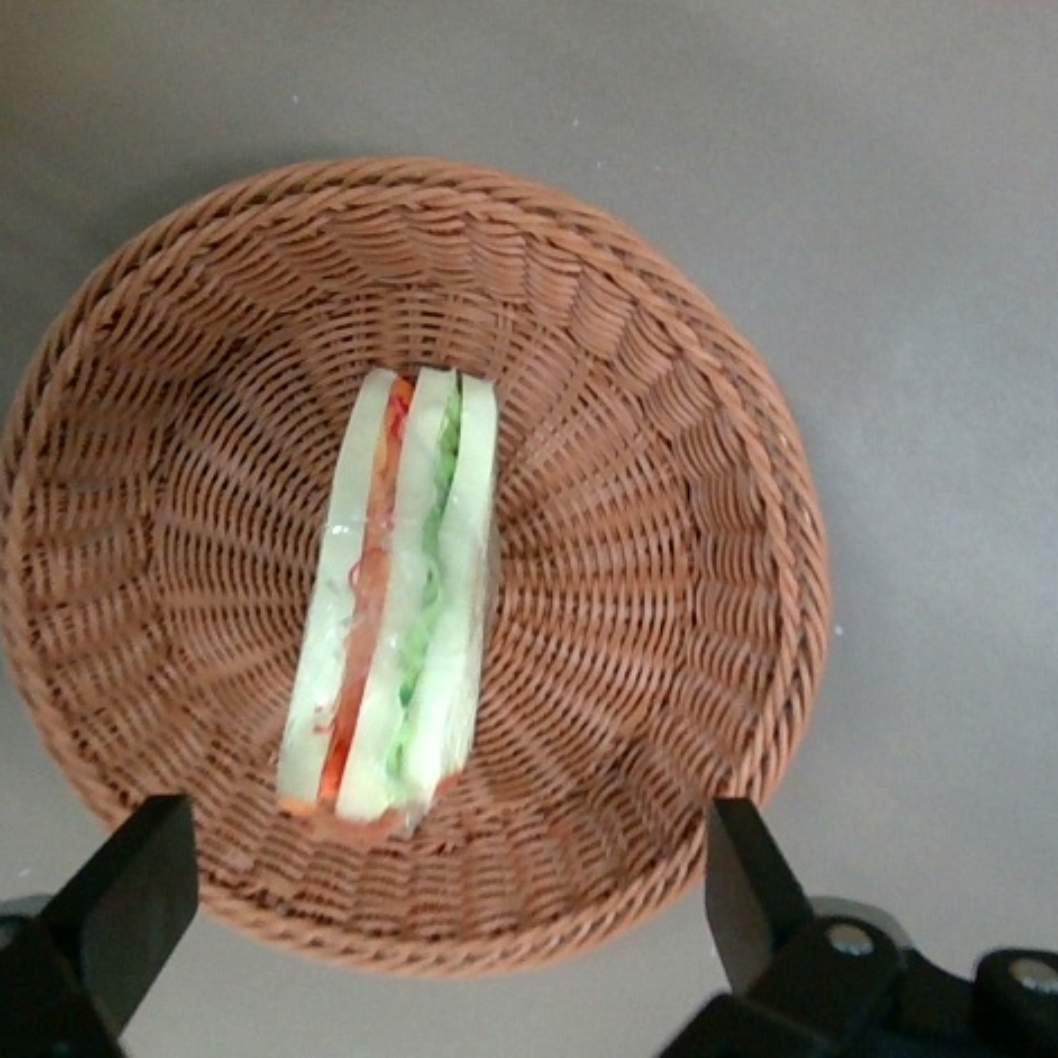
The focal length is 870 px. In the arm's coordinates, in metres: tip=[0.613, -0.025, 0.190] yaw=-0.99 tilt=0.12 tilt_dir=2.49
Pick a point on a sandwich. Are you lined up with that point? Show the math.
Sandwich: pixel (394, 618)
Going straight down, the gripper lands at: (537, 576)
Gap right in the image ≈ -0.034 m
Gap up in the image ≈ 0.008 m (as if seen from straight overhead; perspective puts the point's pixel below the landing spot)
Image right, in the arm's axes = (cos(yaw), sin(yaw)) = (cos(-0.99), sin(-0.99)) = (0.549, -0.836)
Image up, in the arm's axes = (-sin(yaw), cos(yaw)) = (0.836, 0.549)
Move = gap right * image right + gap up * image up = -0.034 * (0.549, -0.836) + 0.008 * (0.836, 0.549) = (-0.012, 0.033) m
New position = tip + move = (0.613, -0.025) + (-0.012, 0.033) = (0.601, 0.008) m
Length of the move = sqrt((-0.012)^2 + 0.033^2) = 0.035 m
Lined up (within 0.02 m)? 0.035 >= 0.02, so no
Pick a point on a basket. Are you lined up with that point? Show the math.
Basket: pixel (677, 452)
Going straight down, the gripper lands at: (537, 576)
Gap right in the image ≈ 0.052 m
Gap up in the image ≈ 0.048 m
Image right, in the arm's axes = (cos(yaw), sin(yaw)) = (cos(-0.99), sin(-0.99)) = (0.549, -0.836)
Image up, in the arm's axes = (-sin(yaw), cos(yaw)) = (0.836, 0.549)
Move = gap right * image right + gap up * image up = 0.052 * (0.549, -0.836) + 0.048 * (0.836, 0.549) = (0.069, -0.017) m
New position = tip + move = (0.613, -0.025) + (0.069, -0.017) = (0.682, -0.042) m
Length of the move = sqrt(0.069^2 + (-0.017)^2) = 0.071 m
Lined up (within 0.02 m)? 0.071 >= 0.02, so no
